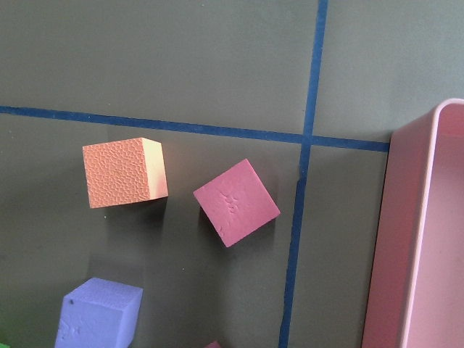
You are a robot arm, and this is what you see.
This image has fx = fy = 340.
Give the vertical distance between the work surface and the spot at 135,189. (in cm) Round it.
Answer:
~6cm
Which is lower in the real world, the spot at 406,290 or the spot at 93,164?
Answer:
the spot at 93,164
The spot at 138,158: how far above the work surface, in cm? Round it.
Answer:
~6cm
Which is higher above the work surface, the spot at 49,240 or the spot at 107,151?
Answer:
the spot at 107,151
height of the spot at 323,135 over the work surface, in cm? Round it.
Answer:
~0cm
